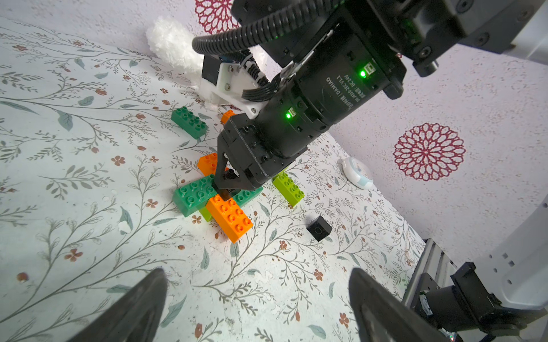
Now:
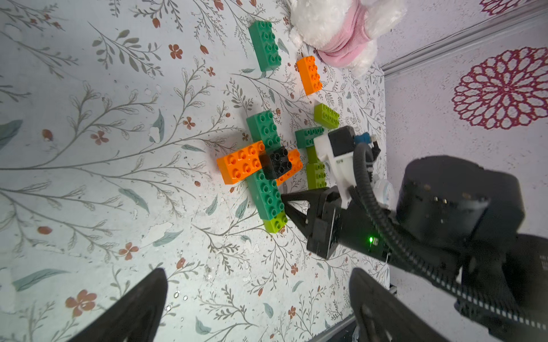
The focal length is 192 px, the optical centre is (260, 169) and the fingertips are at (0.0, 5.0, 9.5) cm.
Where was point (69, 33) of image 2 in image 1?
[23, 191]
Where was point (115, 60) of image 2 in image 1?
[69, 190]
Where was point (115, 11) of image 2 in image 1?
[59, 158]
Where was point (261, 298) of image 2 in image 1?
[302, 322]
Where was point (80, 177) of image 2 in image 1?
[65, 299]
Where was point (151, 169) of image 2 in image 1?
[131, 257]
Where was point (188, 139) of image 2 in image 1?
[156, 215]
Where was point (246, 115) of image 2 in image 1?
[199, 173]
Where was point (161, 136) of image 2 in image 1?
[131, 226]
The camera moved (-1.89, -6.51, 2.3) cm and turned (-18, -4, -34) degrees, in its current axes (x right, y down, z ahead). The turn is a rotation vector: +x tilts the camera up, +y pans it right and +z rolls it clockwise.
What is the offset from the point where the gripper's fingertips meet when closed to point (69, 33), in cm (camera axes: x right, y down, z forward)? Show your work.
Match in image 1: (23, 191)
Lens distortion: small, but non-square pixels can throw off triangulation
Depth ≈ 16.9 cm
Right of the camera ≈ -16.9 cm
Down from the camera ≈ -11.3 cm
From the fingertips = (right, down, depth) - fingertips = (-16.9, -11.3, 16.9) - (0.0, 5.0, 9.5) = (-16.9, -16.3, 7.4) cm
Between the fingers? no
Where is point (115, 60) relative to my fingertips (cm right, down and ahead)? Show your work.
Match in image 1: (69, 190)
Lens distortion: small, but non-square pixels can throw off triangulation
Depth ≈ 18.9 cm
Right of the camera ≈ -14.3 cm
Down from the camera ≈ -10.1 cm
From the fingertips = (right, down, depth) - fingertips = (-14.3, -10.1, 18.9) - (0.0, 5.0, 9.5) = (-14.3, -15.1, 9.4) cm
Between the fingers? no
